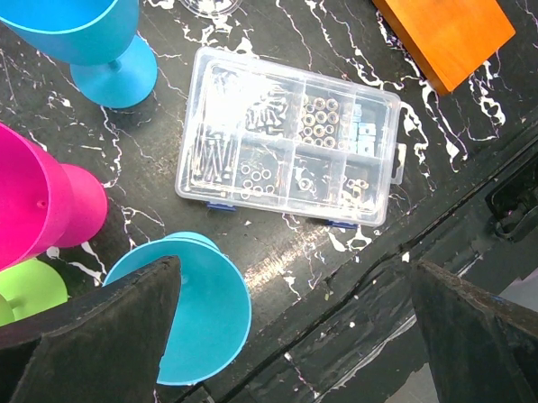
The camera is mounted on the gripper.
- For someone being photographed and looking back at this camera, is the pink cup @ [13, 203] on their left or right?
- right
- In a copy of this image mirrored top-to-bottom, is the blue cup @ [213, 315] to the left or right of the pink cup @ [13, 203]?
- right
